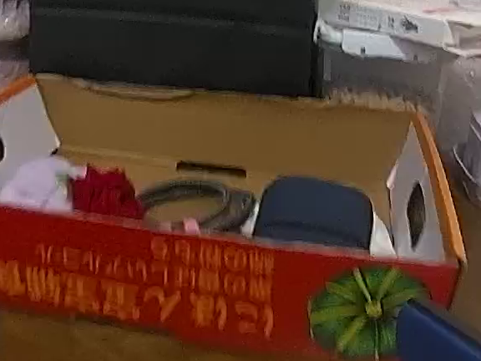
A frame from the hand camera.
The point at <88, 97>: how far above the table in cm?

Relative to the table, the height of the point at <88, 97> is 5.6 cm.

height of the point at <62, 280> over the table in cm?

The point at <62, 280> is 3.0 cm above the table.

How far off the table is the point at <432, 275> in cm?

Measured up from the table, the point at <432, 275> is at 6.3 cm.

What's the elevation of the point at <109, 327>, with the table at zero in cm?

Relative to the table, the height of the point at <109, 327> is 0.0 cm.

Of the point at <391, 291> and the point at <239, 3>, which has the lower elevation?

The one that's lower is the point at <391, 291>.

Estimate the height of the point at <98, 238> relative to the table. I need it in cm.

Measured up from the table, the point at <98, 238> is at 6.0 cm.

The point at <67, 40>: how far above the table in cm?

Measured up from the table, the point at <67, 40> is at 9.9 cm.

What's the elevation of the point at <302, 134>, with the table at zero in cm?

The point at <302, 134> is 4.3 cm above the table.

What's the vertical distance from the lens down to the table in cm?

The lens's height over the table is 20.9 cm.

